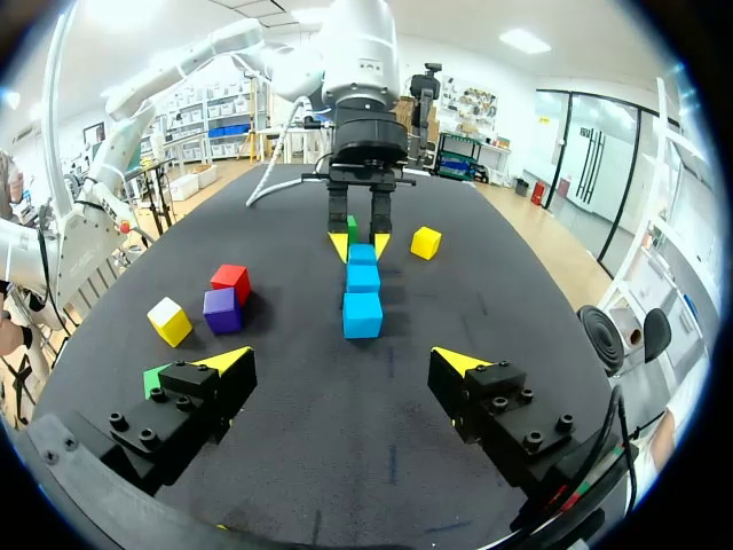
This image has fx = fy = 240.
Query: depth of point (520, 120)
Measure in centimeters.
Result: 326.2 centimeters
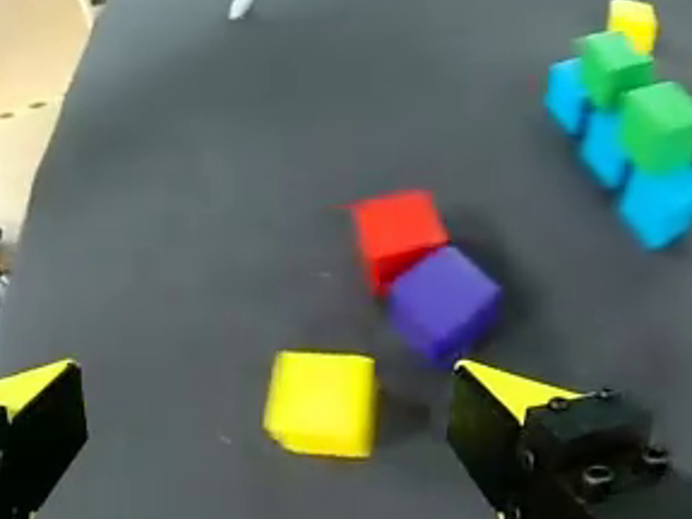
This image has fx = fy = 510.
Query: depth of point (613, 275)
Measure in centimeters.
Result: 21.1 centimeters
